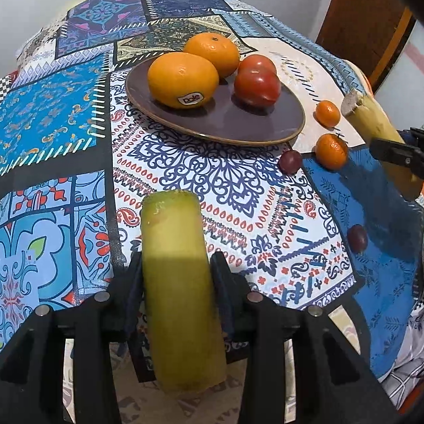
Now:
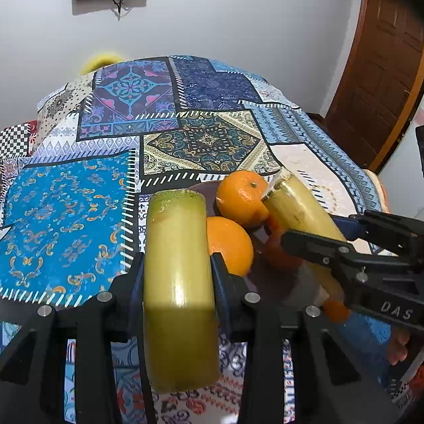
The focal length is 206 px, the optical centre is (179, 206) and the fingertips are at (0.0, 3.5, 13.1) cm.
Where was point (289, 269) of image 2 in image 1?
[265, 101]
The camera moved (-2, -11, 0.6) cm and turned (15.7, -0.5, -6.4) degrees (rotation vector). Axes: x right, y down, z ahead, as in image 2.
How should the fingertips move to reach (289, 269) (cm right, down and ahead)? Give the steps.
Same point in image 1: (265, 101)
Lens distortion: too large to triangulate
Depth ≈ 18.2 cm
Right of the camera ≈ 11.1 cm
Down from the camera ≈ 6.5 cm
From the fingertips = (right, down, depth) − fingertips = (11.1, 6.5, 18.2) − (0.0, 3.5, 13.1) = (11.1, 3.0, 5.1) cm
If I closed now, would that point be between the fingertips? no
